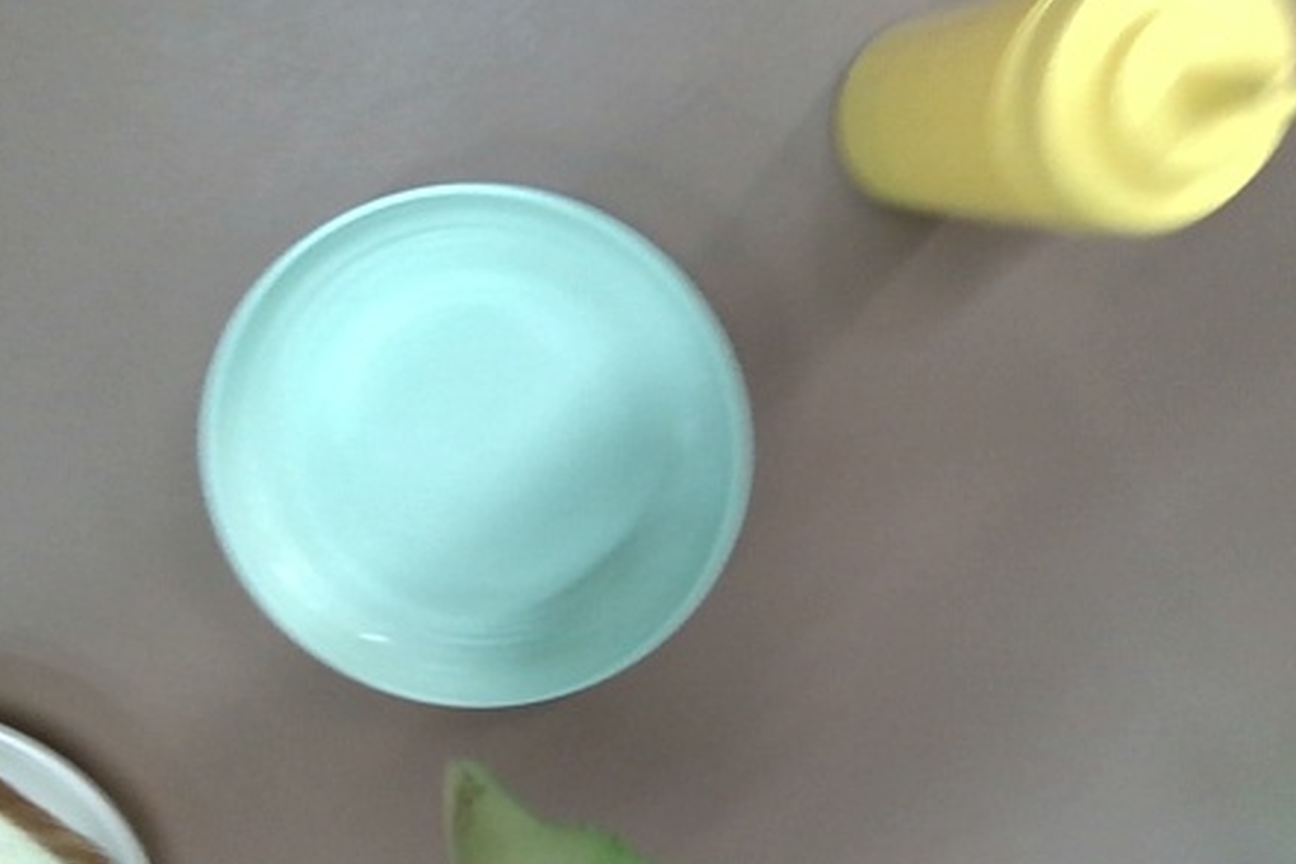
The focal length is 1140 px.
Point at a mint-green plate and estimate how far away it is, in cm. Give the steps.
Position in the image: (480, 418)
Edges: (201, 446), (750, 446)
Size in the image = 750 − 201 = 549 px
True size ≈ 20.2 cm
Distance = focal length × true size / size in the image = 1140 × 20.2 / 549 = 41.9 cm
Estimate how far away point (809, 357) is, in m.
0.444
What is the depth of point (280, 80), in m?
0.391
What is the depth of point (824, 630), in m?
0.489
